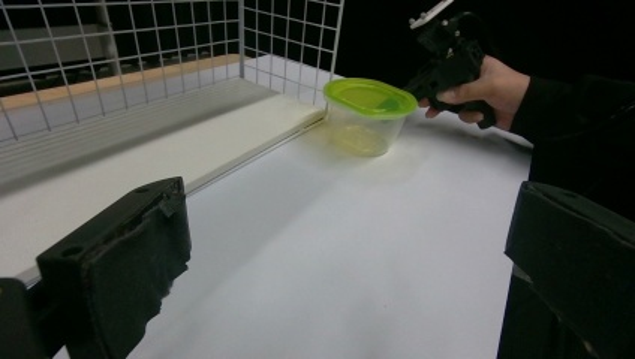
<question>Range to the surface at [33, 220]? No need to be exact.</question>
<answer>Its depth is about 22 cm.</answer>
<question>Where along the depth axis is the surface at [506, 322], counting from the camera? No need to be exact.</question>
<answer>The surface at [506, 322] sits about 22 cm away.</answer>
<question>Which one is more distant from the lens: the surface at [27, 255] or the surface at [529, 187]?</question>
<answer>The surface at [27, 255] is further away.</answer>
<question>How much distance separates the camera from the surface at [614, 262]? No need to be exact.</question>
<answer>The depth is 6 cm.</answer>
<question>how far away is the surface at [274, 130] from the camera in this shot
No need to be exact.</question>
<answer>The camera is 37 cm from the surface at [274, 130].</answer>
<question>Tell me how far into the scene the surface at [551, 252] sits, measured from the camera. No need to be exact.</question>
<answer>I'd say 8 cm.</answer>
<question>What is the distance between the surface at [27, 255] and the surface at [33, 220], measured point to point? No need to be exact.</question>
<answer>My estimate is 3 cm.</answer>
